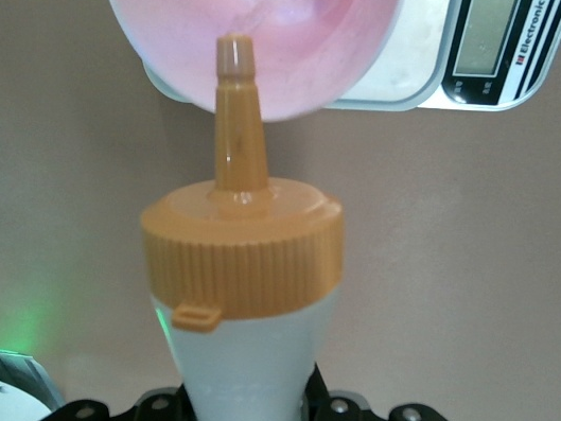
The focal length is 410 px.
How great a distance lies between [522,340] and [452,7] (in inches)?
11.46

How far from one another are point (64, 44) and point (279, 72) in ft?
0.56

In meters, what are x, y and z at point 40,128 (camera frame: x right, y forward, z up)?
(-0.160, 0.278, 0.055)

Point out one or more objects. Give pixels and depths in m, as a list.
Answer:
- sauce bottle (245, 381): 0.098 m
- pink cup (265, 31): 0.171 m

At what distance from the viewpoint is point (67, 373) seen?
18.43 inches

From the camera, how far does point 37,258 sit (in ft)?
1.17

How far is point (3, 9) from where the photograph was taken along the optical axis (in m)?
0.23

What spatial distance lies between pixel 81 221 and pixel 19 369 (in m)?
0.28

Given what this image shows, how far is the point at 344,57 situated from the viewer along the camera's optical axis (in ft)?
0.41

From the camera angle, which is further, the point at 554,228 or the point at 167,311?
the point at 554,228

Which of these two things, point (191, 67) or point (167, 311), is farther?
point (191, 67)

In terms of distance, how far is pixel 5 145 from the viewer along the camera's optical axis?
289 millimetres

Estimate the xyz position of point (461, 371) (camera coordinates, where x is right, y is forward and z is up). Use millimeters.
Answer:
(171, 376, -152)

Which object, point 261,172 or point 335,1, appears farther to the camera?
point 335,1

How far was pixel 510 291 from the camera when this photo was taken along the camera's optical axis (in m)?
0.31

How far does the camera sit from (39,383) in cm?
49.1

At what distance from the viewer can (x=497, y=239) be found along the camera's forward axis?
0.930 ft

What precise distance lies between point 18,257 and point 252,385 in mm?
340
